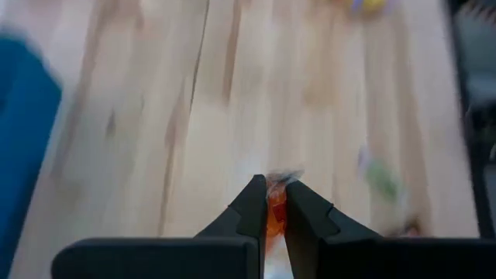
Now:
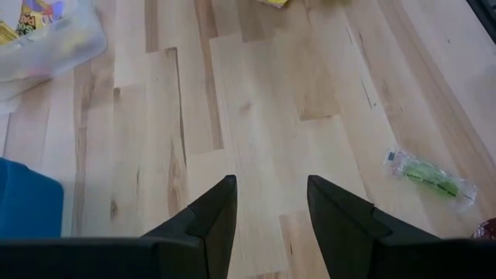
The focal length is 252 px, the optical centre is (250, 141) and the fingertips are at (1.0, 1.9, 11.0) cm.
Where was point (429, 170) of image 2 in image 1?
[382, 175]
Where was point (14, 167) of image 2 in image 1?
[30, 60]
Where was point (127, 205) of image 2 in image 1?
[124, 127]
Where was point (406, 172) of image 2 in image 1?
[366, 174]
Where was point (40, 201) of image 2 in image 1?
[43, 100]
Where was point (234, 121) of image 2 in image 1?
[246, 80]
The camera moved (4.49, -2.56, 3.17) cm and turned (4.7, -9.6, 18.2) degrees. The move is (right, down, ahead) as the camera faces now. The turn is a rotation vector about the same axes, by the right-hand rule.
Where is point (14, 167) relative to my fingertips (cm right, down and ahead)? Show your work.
Match in image 1: (30, 60)
Lens distortion: small
Without the rotation = (30, 60) rotated by (-4.7, 9.6, -18.2) degrees = (88, 147)
Disparity in x = 88 - 14 = 74 px
Pixels from centre = 88 - 250 = -162 px
Depth = (focal length * move right - pixels from centre * move ahead) / disparity = (252 * 4.49 - (-162) * 3.17) / 74 = (1131.48 - (-513.54)) / 74 = 1645.02 / 74 = 22.2 cm
Right of the camera ≈ -21.1 cm
Down from the camera ≈ 2.2 cm
Offset = (right, down, depth) - fingertips = (-21.1, 2.2, 22.2) - (1.0, 1.9, 11.0) = (-22.1, 0.3, 11.2) cm
Between the fingers? no
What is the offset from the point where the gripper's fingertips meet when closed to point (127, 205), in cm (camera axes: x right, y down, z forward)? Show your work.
Match in image 1: (124, 127)
Lens distortion: small
Without the rotation = (124, 127) rotated by (-4.7, 9.6, -18.2) degrees = (177, 179)
Disparity in x = 177 - 127 = 50 px
Pixels from centre = 177 - 250 = -73 px
Depth = (focal length * move right - pixels from centre * move ahead) / disparity = (252 * 4.49 - (-73) * 3.17) / 50 = (1131.48 - (-231.41)) / 50 = 1362.89 / 50 = 27.3 cm
Right of the camera ≈ -13.4 cm
Down from the camera ≈ 7.0 cm
Offset = (right, down, depth) - fingertips = (-13.4, 7.0, 27.3) - (1.0, 1.9, 11.0) = (-14.4, 5.1, 16.3) cm
Between the fingers? no
